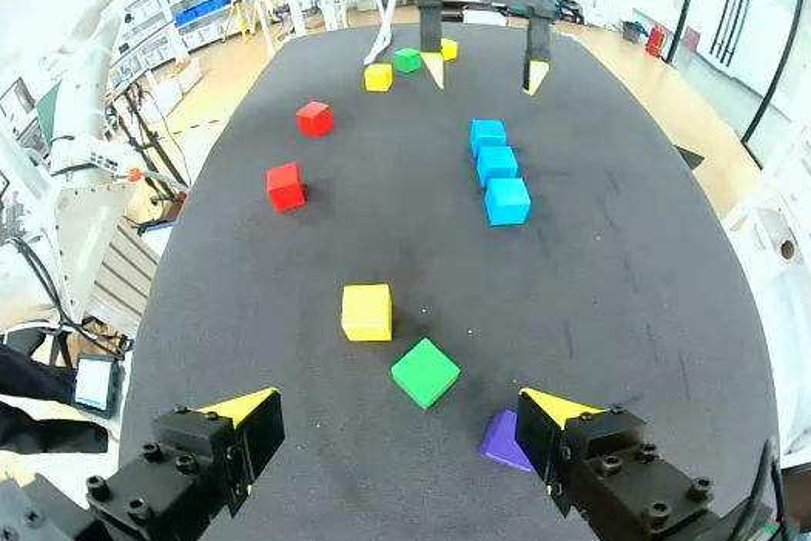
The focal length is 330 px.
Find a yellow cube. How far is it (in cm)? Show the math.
Position in the image: (364, 302)
Edges: (343, 312), (390, 312)
Apparent size = 390 - 343 = 47 px
True size ≈ 3.1 cm
Depth = focal length * true size / apparent size = 330 * 3.1 / 47 = 21.8 cm
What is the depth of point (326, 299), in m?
0.246
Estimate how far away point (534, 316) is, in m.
0.233
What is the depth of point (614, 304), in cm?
23.4
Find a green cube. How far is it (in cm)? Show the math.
Position in the image: (426, 372)
Edges: (407, 354), (445, 392)
Apparent size = sqrt((445 - 407)^2 + (392 - 354)^2) = 54 px
True size ≈ 3.2 cm
Depth = focal length * true size / apparent size = 330 * 3.2 / 54 = 19.6 cm
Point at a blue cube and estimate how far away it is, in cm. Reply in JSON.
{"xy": [509, 199], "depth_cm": 25.1}
